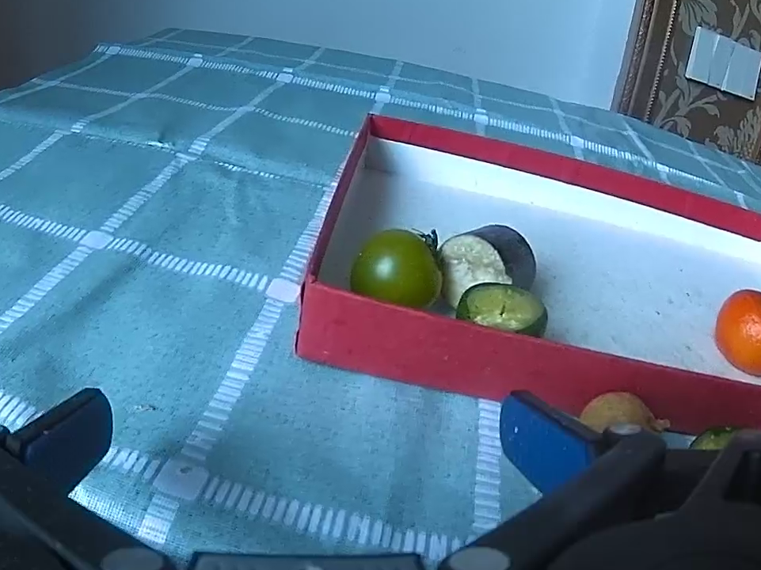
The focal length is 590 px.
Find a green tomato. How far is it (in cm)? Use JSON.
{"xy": [396, 265], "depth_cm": 21.2}
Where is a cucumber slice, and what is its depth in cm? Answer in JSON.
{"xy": [492, 304], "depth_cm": 19.8}
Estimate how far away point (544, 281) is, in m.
0.267
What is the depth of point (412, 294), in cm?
21.1
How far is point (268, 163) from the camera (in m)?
0.348
